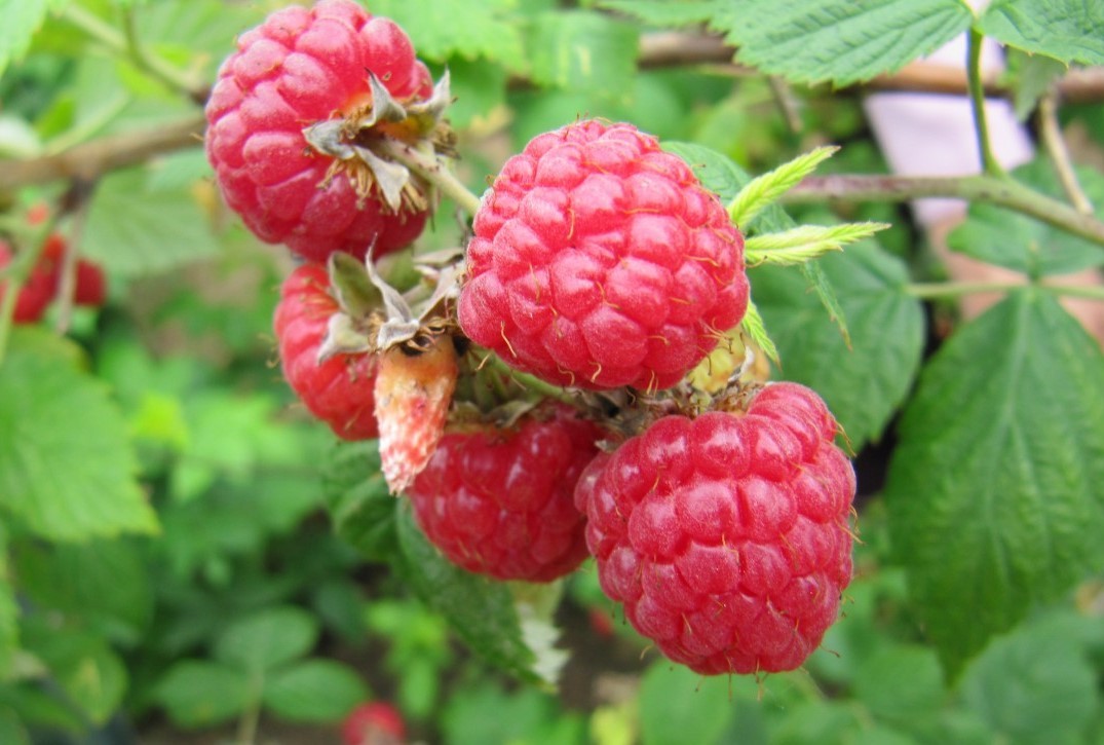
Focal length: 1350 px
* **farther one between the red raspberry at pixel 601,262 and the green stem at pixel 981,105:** green stem
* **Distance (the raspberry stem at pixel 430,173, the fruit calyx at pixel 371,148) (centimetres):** 0.5
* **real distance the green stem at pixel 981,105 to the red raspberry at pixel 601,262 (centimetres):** 5.0
